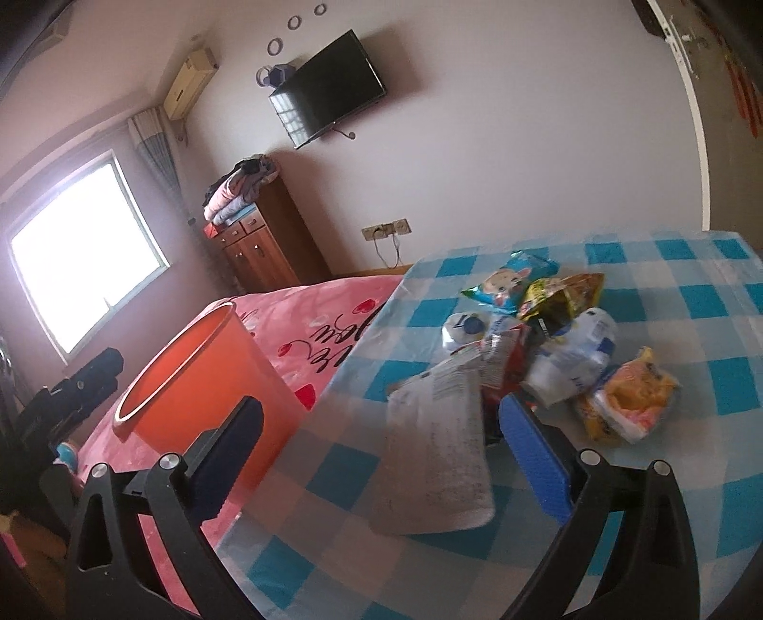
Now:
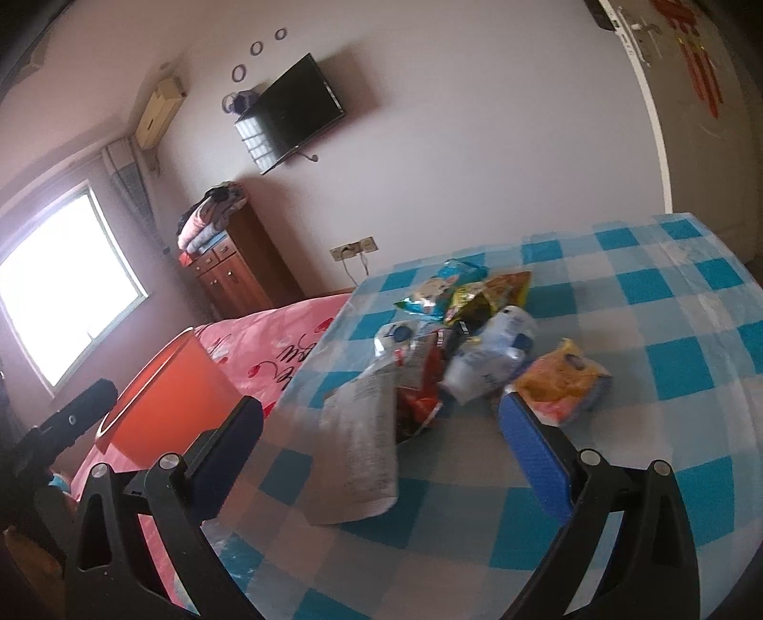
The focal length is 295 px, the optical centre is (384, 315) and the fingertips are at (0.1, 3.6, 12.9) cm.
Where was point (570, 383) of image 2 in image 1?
[653, 393]
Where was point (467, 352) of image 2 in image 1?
[552, 352]
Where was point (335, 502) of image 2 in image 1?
[414, 512]
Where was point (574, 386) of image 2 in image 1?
[656, 396]
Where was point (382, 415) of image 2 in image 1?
[474, 417]
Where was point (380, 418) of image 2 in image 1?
[472, 421]
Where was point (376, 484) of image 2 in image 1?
[470, 494]
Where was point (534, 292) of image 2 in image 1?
[605, 294]
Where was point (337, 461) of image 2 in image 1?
[416, 466]
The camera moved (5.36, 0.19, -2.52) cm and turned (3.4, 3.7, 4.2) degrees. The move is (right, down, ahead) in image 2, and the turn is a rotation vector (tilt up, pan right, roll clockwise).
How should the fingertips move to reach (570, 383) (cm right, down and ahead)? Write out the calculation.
In image 1: (653, 393)
Lens distortion: too large to triangulate
Depth ≈ 16.7 cm
Right of the camera ≈ 12.7 cm
Down from the camera ≈ 4.6 cm
From the fingertips = (right, down, depth) - fingertips = (12.7, 4.6, 16.7) - (0.1, 3.6, 12.9) = (12.6, 1.0, 3.8) cm
Would the fingertips close on that exact spot? no
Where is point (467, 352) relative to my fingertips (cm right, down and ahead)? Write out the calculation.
In image 1: (552, 352)
Lens distortion: too large to triangulate
Depth ≈ 23.5 cm
Right of the camera ≈ 6.8 cm
Down from the camera ≈ 3.0 cm
From the fingertips = (right, down, depth) - fingertips = (6.8, 3.0, 23.5) - (0.1, 3.6, 12.9) = (6.7, -0.6, 10.6) cm
Would the fingertips close on that exact spot? no
